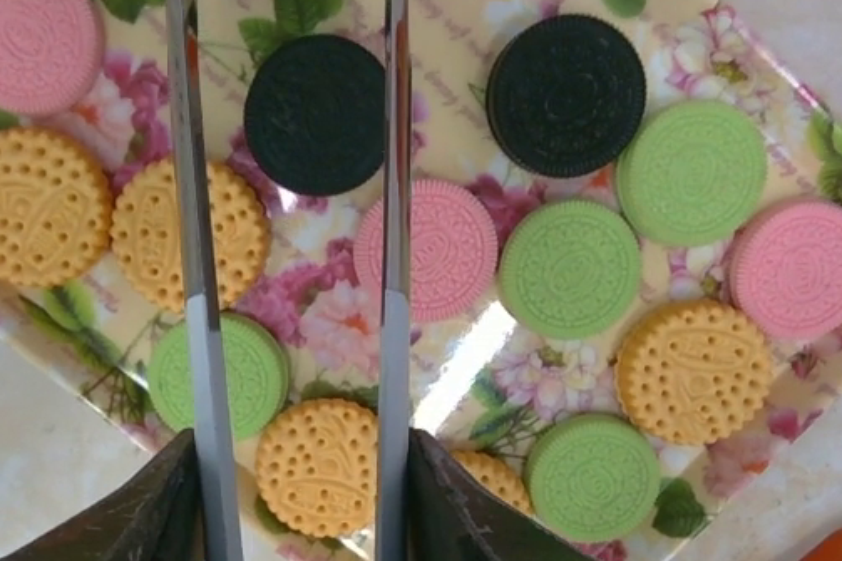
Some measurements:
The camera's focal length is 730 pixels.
Q1. If the gripper's shell got scuffed by the pink cookie at (29, 37), which side, right or left in the camera's view, would the scuff most likely be on?
A1. left

Q2. If the pink cookie at (29, 37) were pushed directly away from the black cookie at (566, 89), would it move to the left or right in the image?
A2. left

Q3. Would it be a mistake to describe the black cookie at (566, 89) as being to the right of the orange cookie at (148, 205) in this photo?
A3. no

Q4. If a printer prints this photo starting from its bottom edge, which of the pink cookie at (29, 37) or the orange cookie at (148, 205) gets printed first?
A4. the orange cookie

